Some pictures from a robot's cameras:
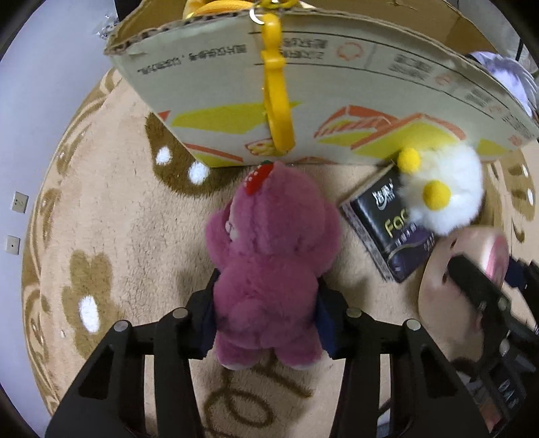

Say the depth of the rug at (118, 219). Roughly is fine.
Roughly 14 cm from the viewpoint.

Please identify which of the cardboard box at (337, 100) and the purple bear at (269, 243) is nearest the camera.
The cardboard box, by the look of it.

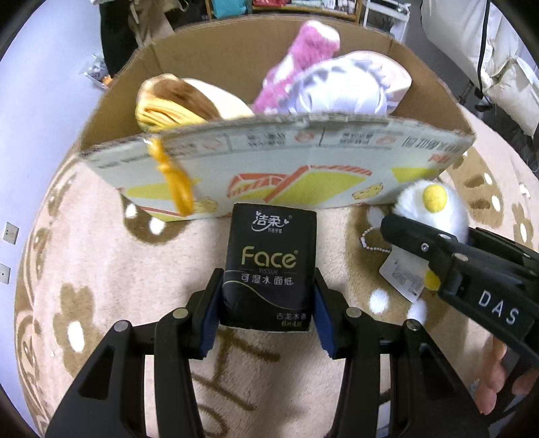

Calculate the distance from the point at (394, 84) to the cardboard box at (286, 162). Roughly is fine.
It's about 13 cm.

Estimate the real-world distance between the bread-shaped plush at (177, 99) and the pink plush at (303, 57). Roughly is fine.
approx 10 cm

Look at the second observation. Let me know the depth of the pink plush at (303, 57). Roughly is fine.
12 cm, roughly.

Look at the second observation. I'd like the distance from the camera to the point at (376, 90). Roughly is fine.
Looks like 9 cm.

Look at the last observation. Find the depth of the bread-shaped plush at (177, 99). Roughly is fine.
Approximately 8 cm.

